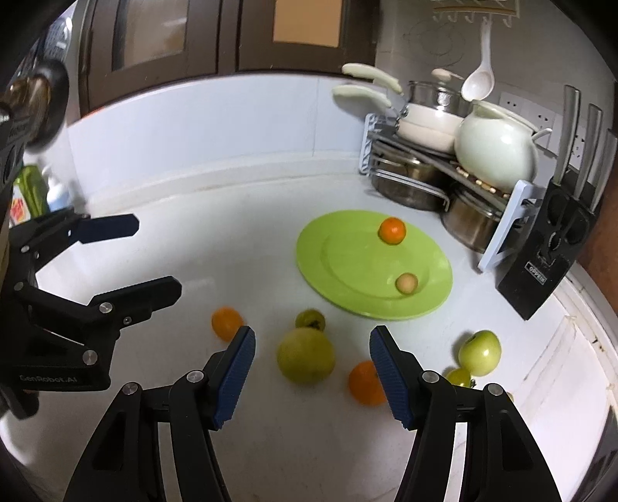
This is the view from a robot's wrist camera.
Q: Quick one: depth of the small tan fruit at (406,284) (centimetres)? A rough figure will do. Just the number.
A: 26
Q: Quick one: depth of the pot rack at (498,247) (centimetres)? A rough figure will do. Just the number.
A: 28
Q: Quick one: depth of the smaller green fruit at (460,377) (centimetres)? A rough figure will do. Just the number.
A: 18
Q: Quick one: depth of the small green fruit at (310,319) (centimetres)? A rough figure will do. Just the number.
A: 22
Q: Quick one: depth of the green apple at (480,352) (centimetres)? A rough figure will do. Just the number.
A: 18
